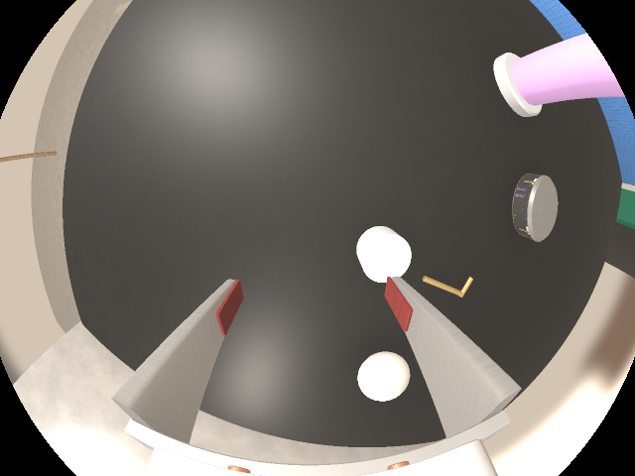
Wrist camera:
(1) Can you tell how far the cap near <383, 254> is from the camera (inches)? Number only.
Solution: 6.7
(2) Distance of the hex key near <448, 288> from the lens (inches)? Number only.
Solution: 8.1
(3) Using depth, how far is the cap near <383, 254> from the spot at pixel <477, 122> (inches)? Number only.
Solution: 7.3
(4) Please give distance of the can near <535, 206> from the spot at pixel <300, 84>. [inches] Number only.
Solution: 11.3
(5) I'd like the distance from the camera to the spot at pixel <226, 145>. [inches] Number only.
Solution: 6.9
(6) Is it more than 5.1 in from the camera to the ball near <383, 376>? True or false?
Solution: true
